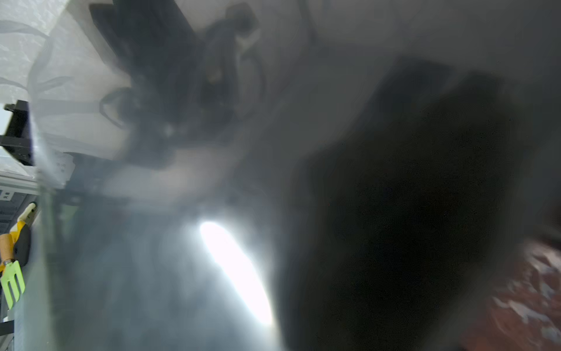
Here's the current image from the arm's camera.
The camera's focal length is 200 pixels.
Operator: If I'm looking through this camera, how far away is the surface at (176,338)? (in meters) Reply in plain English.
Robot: Relative to the camera, the surface at (176,338) sits at a depth of 0.160 m.
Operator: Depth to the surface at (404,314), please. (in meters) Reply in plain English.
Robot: From where the picture was taken, the surface at (404,314) is about 0.072 m away.
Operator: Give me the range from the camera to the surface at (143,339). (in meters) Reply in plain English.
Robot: The picture puts the surface at (143,339) at a depth of 0.071 m.
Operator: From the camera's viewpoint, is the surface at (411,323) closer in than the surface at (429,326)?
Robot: Yes.
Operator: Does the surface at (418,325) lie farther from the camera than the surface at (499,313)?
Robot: No.
